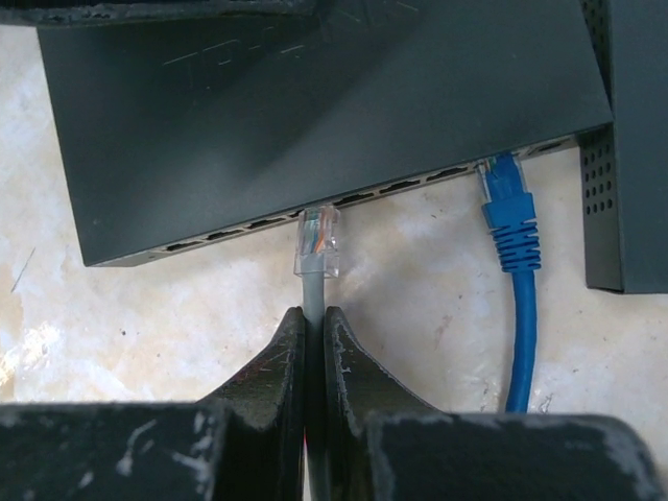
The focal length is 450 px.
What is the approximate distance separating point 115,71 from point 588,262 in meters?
0.16

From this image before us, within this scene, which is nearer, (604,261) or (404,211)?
(604,261)

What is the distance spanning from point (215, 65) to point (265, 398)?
103 mm

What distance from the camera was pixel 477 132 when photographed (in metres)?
0.12

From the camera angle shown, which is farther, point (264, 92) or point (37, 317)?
point (37, 317)

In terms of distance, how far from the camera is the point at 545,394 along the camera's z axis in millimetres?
141

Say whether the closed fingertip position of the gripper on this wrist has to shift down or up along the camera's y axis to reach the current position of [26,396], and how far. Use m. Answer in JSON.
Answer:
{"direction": "down", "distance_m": 0.034}

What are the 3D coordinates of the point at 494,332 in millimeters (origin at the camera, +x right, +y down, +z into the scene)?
(51, 26, 144)

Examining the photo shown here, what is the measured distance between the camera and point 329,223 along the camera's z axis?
13.8 cm

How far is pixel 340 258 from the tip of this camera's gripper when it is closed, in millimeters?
20

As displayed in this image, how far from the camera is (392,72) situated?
126 millimetres

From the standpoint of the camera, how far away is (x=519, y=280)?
0.14m

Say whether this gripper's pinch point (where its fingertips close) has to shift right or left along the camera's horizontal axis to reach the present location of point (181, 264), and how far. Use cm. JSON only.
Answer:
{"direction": "left", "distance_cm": 5.0}

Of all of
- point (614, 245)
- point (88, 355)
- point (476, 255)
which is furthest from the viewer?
point (88, 355)

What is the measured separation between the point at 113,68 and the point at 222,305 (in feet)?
0.28

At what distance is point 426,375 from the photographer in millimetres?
147

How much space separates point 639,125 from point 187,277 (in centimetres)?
14.5

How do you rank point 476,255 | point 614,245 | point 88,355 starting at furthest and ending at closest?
1. point 88,355
2. point 476,255
3. point 614,245

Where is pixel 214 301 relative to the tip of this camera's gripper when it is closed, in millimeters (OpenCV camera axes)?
(-37, -4, 10)

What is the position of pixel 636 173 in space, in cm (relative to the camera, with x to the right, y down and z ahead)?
(7.7, -2.0, 11.5)

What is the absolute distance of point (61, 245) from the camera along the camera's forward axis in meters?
0.17

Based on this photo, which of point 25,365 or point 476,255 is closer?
point 476,255

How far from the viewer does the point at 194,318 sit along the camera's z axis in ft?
0.53

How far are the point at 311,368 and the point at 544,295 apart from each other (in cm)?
8.0

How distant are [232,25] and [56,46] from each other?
0.06 metres

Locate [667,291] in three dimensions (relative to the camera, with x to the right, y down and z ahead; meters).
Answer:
(0.085, 0.010, 0.114)

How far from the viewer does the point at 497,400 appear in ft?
0.47
